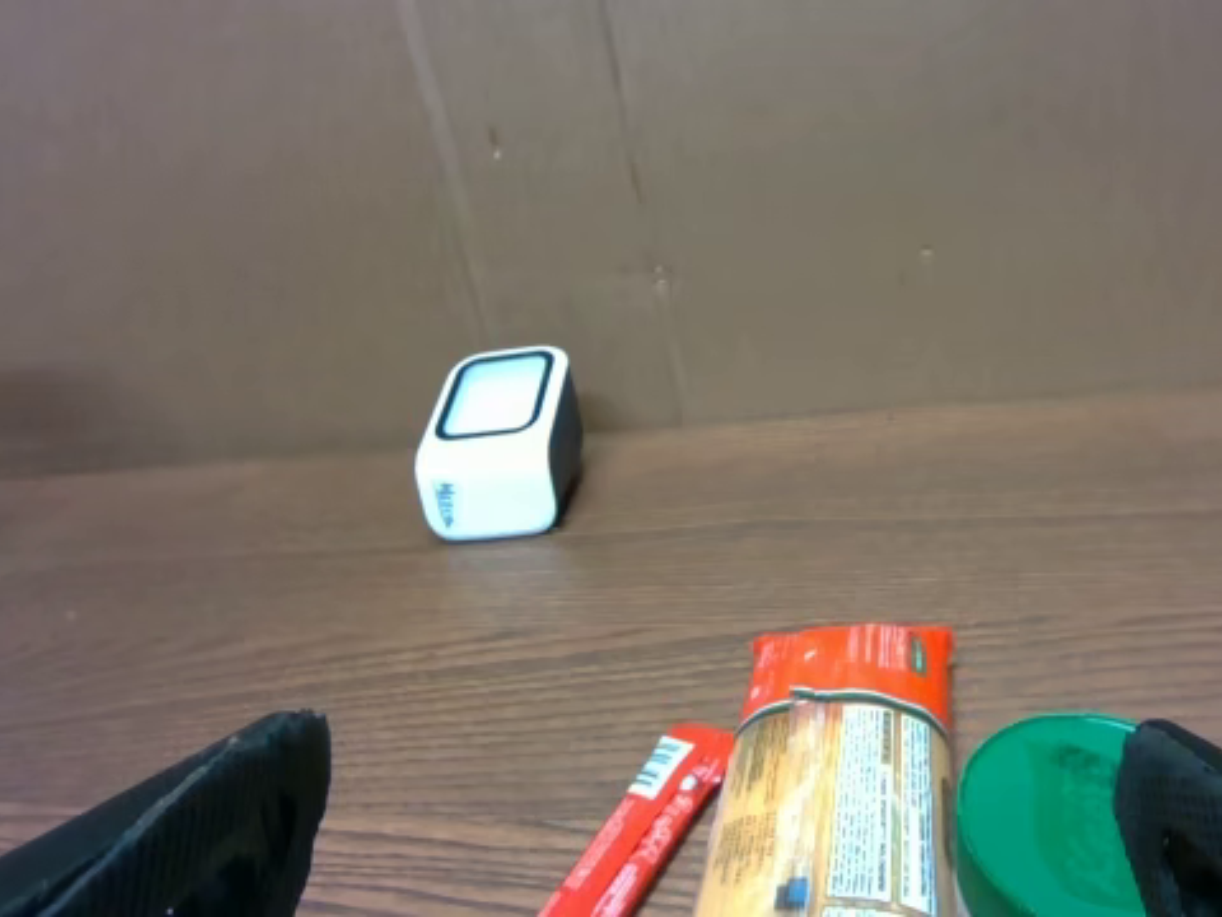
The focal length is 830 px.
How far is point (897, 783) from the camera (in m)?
0.264
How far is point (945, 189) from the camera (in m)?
0.544
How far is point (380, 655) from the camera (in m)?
0.436
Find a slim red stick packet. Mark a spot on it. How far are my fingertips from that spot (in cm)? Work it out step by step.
Where the fingertips would meet: pixel (724, 759), depth: about 9.5 cm
Slim red stick packet: pixel (686, 767), depth: about 32.2 cm
Forward = object depth - fingertip depth = 32.2 - 9.5 = 22.7 cm
Right of the fingertips: about -1.5 cm
Down from the fingertips: about 8.7 cm
Distance = sqrt(forward^2 + right^2 + down^2) = sqrt(22.7^2 + (-1.5)^2 + 8.7^2) = 24.4 cm
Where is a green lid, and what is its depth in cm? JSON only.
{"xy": [1042, 844], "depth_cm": 18.6}
